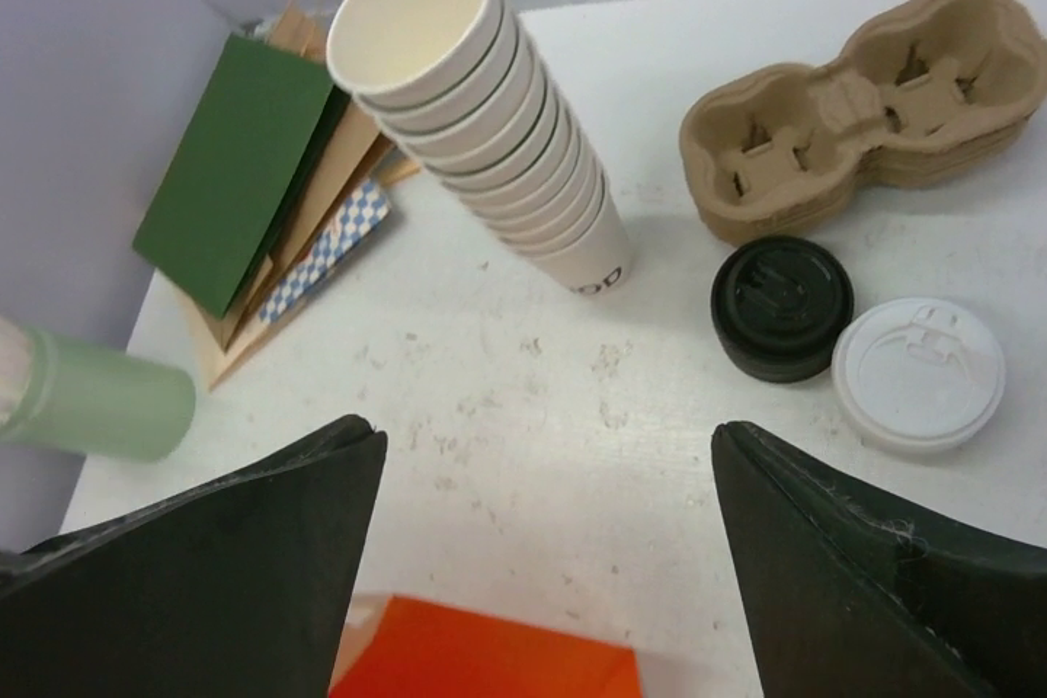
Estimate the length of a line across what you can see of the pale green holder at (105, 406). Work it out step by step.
Real size ≈ 14.6 cm
Edges: (28, 388), (187, 430)
Size in pixels = √((187 − 28)² + (430 − 388)²) = 164 px
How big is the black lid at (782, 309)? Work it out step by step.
Real size ≈ 9.4 cm
Edges: (782, 237), (782, 381)
Size in pixels = 381 − 237 = 144 px
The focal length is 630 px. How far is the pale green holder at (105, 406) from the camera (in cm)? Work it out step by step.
Distance = focal length × real size / size in pixels = 630 × 14.6 / 164 = 56.1 cm
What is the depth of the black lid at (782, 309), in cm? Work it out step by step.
Distance = focal length × real size / size in pixels = 630 × 9.4 / 144 = 41.1 cm
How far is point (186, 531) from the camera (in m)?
0.08
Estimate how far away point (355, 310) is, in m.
0.61
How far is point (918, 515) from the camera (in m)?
0.09
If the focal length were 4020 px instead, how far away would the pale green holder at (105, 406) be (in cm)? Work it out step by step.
Distance = focal length × real size / size in pixels = 4020 × 14.6 / 164 = 357.9 cm
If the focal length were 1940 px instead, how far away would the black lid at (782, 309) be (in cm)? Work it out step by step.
Distance = focal length × real size / size in pixels = 1940 × 9.4 / 144 = 126.6 cm
